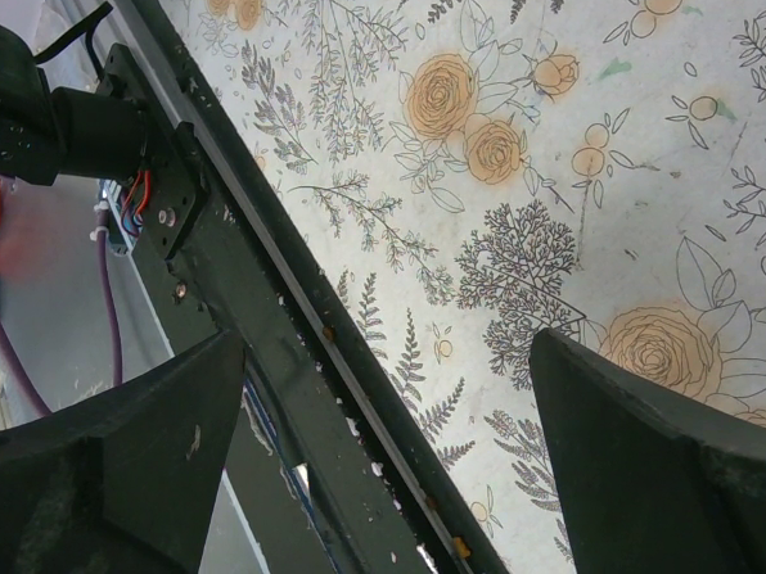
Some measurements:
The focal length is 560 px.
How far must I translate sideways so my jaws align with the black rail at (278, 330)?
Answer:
Left 0.066 m.
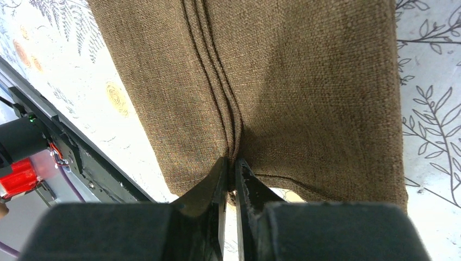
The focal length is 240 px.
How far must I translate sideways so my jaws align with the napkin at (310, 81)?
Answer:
Right 0.032 m.
